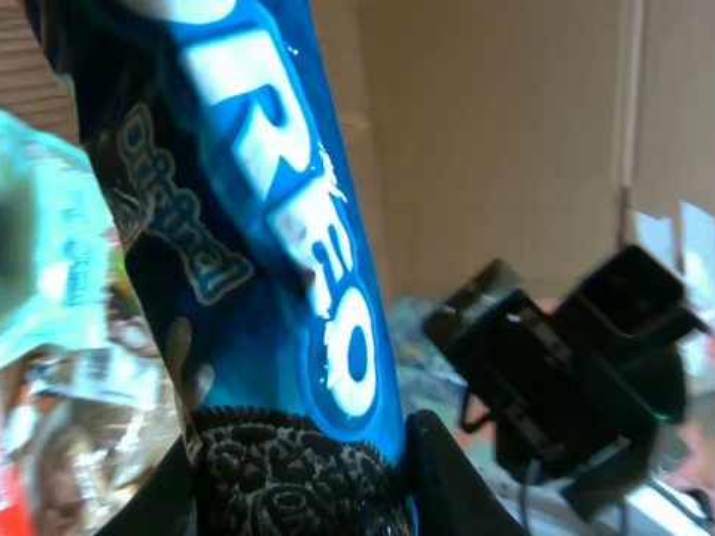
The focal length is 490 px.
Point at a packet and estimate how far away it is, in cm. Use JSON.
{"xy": [210, 136], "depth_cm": 7.2}
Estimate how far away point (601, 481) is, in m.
0.239
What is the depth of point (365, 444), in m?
0.070
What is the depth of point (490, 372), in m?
0.298
